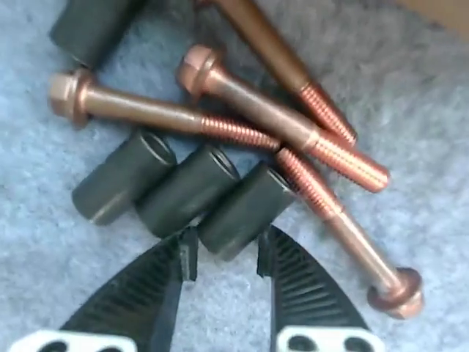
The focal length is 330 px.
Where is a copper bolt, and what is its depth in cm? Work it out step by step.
Position in the image: (202, 73)
Opposite edges: (183, 59), (375, 192)
Span in pixels = √((375 − 183)² + (192 − 59)²) = 234 px
Actual span ≈ 7.5 cm
Distance from the camera = focal length × actual span ÷ span in pixels = 330 × 7.5 ÷ 234 = 10.6 cm
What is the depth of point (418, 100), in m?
0.111
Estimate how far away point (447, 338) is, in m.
0.133
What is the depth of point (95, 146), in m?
0.122
